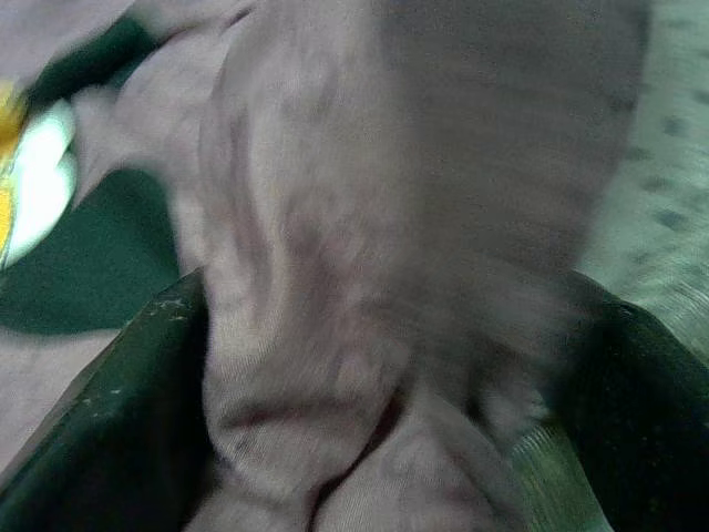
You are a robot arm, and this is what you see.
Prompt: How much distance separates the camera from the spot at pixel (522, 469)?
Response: 8.2 centimetres.

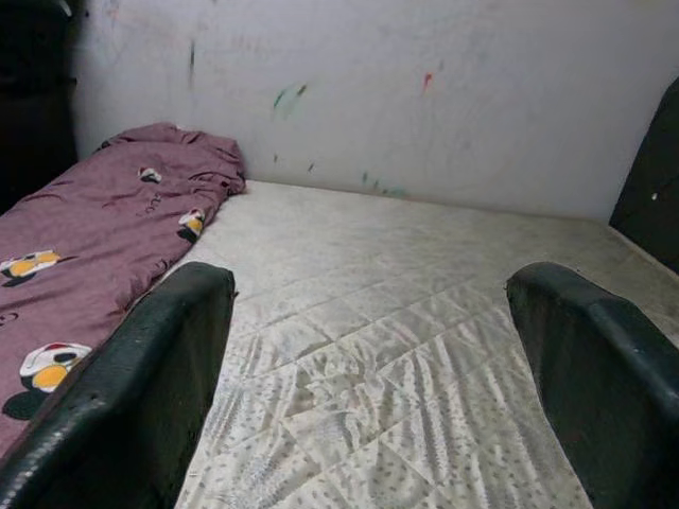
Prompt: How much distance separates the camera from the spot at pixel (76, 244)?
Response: 88.9 centimetres.

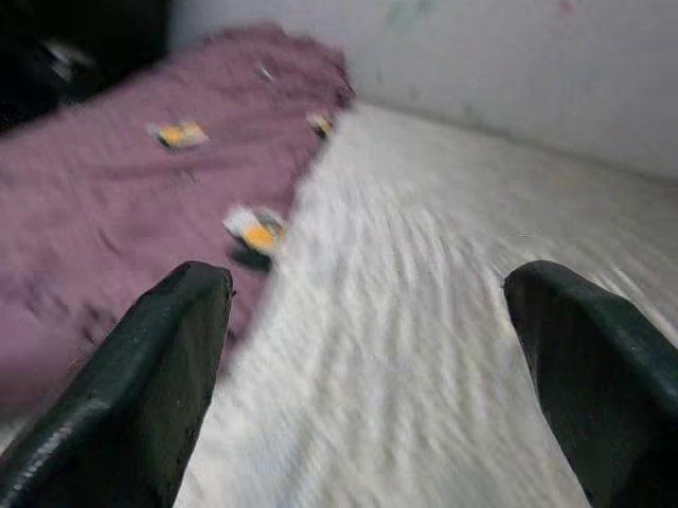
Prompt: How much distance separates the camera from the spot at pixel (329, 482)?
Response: 31.0 centimetres.

